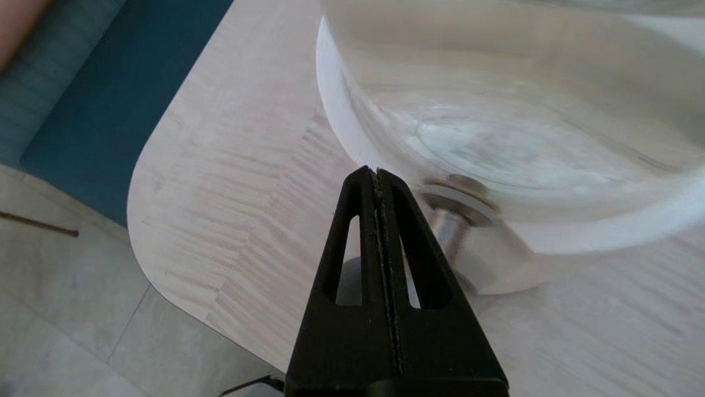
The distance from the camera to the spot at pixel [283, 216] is forty-four centimetres.
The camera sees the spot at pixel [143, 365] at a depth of one hundred twenty-three centimetres.
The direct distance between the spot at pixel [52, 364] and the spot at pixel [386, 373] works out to one hundred sixty-five centimetres.
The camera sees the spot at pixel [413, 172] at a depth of sixteen centimetres.
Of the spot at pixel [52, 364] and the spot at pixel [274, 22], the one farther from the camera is the spot at pixel [52, 364].
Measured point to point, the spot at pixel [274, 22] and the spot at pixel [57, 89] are sixty-nine centimetres apart.
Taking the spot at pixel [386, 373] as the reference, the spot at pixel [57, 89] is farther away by eighty-three centimetres.
